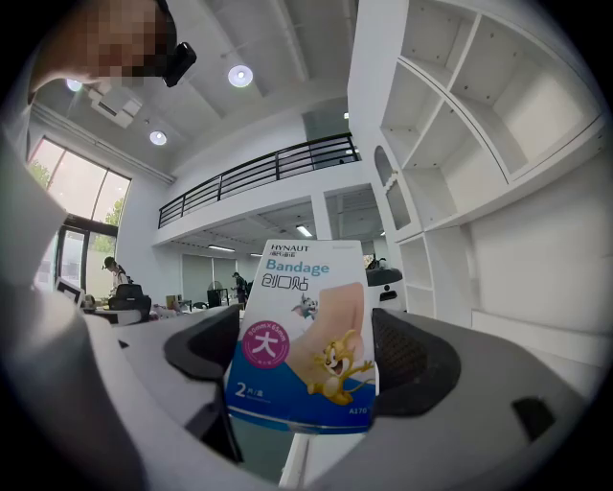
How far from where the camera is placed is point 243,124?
3.187 metres

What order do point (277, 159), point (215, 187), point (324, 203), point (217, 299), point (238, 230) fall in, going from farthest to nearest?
point (217, 299) > point (238, 230) > point (215, 187) > point (277, 159) > point (324, 203)

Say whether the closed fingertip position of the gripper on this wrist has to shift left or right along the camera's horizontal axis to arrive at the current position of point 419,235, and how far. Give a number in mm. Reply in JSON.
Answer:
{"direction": "right", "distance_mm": 515}

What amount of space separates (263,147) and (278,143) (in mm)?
353

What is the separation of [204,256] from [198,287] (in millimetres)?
1307

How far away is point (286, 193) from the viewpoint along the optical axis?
2.329 meters

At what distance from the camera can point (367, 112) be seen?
131.1 cm

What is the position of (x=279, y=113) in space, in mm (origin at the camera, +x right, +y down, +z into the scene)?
(-690, -3189, 2939)

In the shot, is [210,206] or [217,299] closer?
[210,206]

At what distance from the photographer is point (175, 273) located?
4.030 meters

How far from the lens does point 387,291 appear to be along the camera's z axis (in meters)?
1.146

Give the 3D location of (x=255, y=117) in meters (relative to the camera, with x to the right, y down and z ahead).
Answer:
(-1.392, -3.326, 3.116)

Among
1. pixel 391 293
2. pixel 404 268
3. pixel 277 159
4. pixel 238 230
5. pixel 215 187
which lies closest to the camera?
pixel 404 268

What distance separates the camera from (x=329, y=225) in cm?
209.1

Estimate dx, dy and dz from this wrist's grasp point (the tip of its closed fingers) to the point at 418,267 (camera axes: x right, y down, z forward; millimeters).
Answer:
(665, 107, 616)

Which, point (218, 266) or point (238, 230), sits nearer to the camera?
point (238, 230)

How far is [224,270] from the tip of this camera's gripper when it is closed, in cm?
650.7

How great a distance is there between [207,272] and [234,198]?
14.812ft

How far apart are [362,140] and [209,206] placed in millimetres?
3169

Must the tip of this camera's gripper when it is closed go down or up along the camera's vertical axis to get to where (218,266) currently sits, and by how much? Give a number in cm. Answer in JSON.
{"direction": "down", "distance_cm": 103.9}

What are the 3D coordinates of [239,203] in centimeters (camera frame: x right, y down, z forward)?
(-125.0, -67.8, 253.4)

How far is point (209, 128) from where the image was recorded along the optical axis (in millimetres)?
3466

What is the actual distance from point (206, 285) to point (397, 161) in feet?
22.740

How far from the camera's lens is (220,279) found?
17.485ft

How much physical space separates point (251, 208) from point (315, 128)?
9.637 ft

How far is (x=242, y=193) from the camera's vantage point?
8.388 ft

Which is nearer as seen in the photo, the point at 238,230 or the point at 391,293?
the point at 391,293
